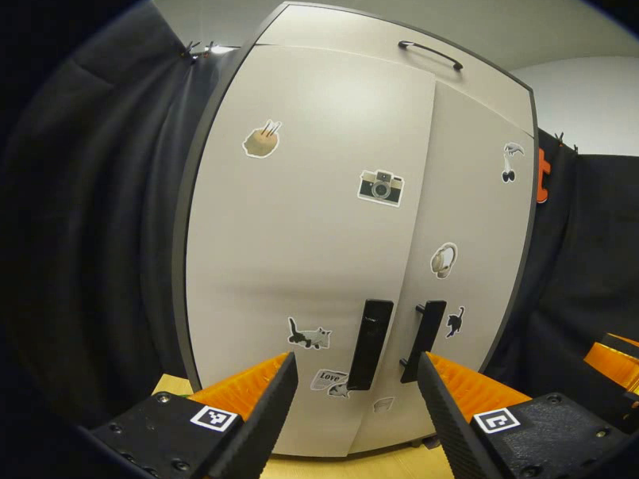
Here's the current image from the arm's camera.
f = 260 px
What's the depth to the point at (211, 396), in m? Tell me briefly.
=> About 0.086 meters from the camera.
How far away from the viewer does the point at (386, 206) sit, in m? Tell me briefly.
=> 0.280 meters.
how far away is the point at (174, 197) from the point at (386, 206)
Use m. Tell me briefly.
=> Looks like 0.697 meters.
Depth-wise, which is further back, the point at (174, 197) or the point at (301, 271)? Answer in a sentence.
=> The point at (174, 197) sits farther back.
